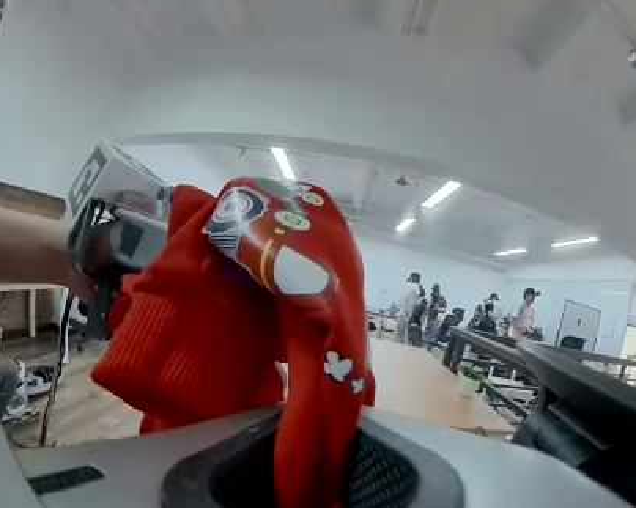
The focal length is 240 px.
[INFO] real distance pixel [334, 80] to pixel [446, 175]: 120 cm
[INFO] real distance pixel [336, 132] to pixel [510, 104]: 169 cm
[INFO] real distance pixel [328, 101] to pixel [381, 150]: 60 cm
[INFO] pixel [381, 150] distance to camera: 175 cm
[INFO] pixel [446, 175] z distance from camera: 178 cm
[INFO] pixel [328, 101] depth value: 180 cm
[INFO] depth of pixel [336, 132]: 179 cm
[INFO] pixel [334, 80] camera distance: 181 cm
